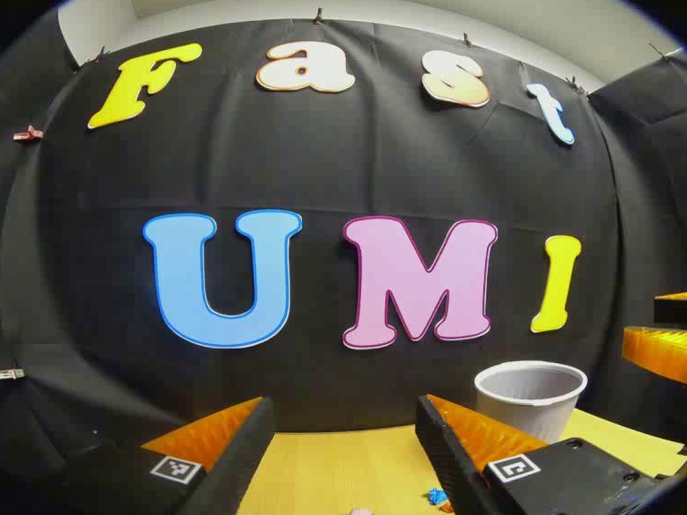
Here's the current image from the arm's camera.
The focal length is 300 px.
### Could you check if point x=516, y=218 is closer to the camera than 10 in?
no

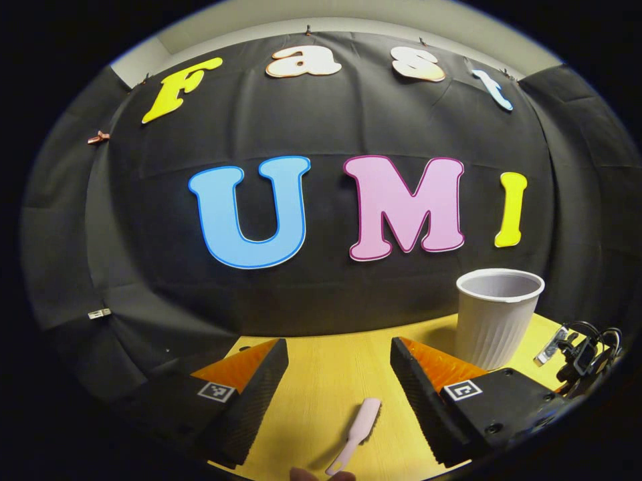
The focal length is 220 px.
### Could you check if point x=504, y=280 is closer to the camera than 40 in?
yes

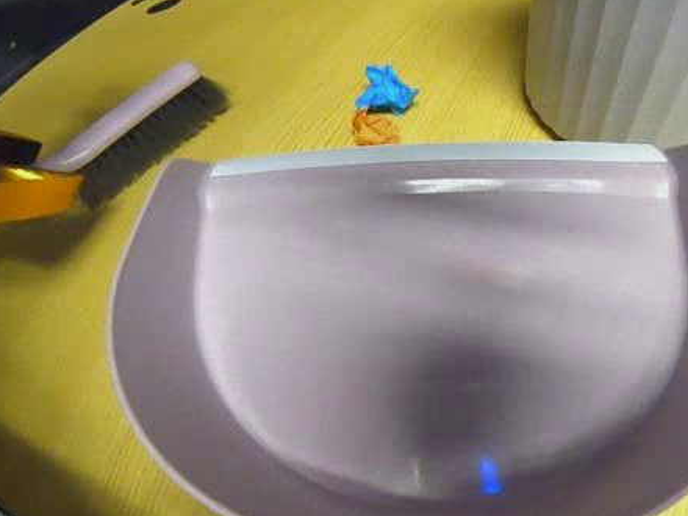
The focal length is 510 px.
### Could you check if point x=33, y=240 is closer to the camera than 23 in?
yes

